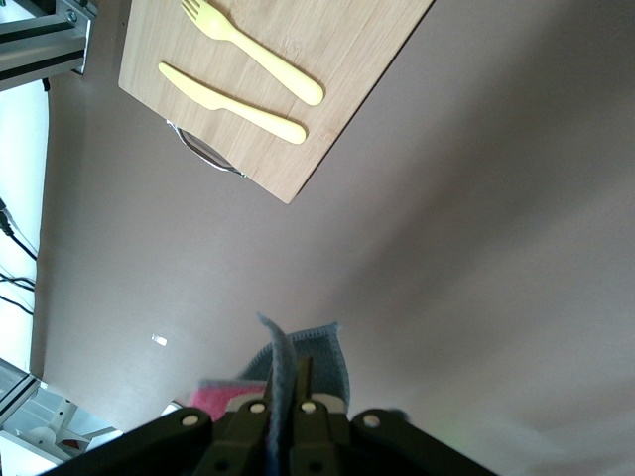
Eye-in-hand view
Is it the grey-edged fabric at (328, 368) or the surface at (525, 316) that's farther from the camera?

The surface at (525, 316)

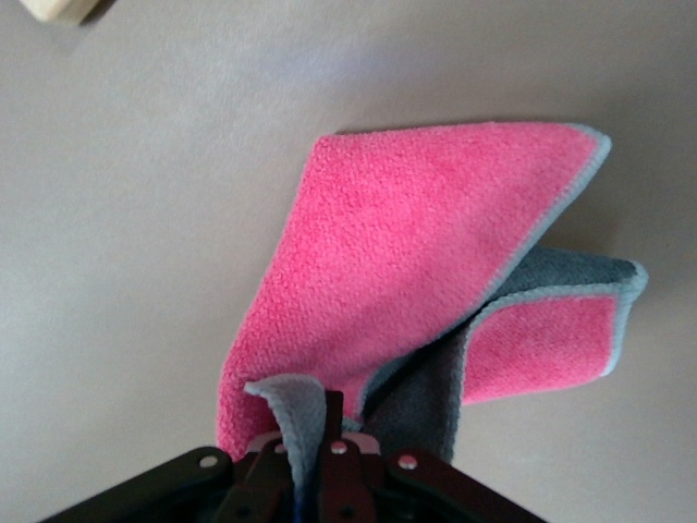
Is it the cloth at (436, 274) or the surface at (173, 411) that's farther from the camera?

The surface at (173, 411)

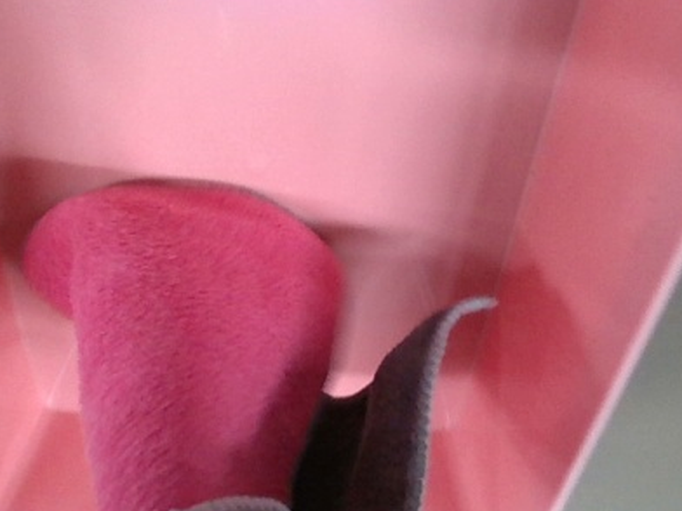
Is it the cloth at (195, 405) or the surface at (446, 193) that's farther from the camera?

The surface at (446, 193)

